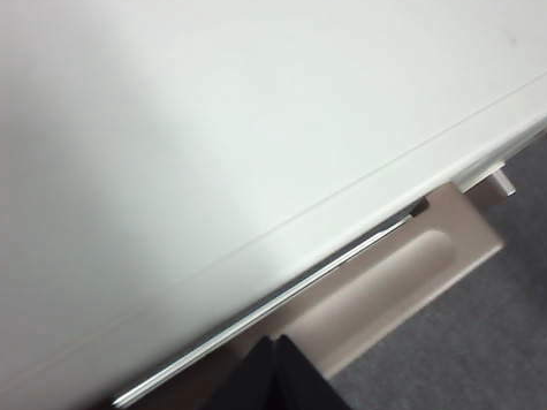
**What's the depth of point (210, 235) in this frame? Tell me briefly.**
11.0 centimeters from the camera.

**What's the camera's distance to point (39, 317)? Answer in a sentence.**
That's 9.9 centimeters.

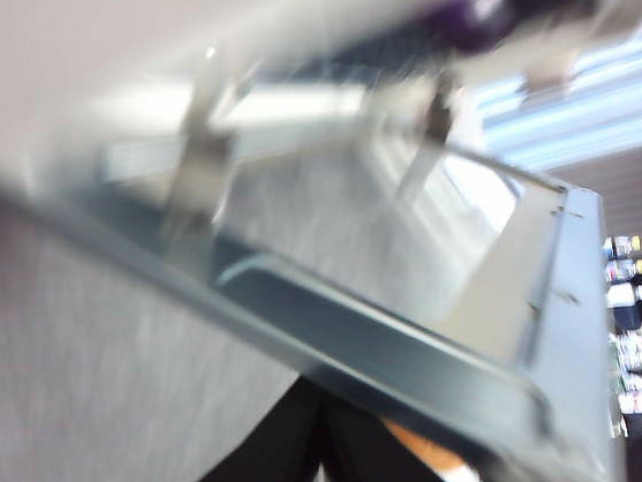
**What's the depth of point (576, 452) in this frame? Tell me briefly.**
9.4 centimeters from the camera.

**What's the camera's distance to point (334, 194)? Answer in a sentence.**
That's 40.2 centimeters.

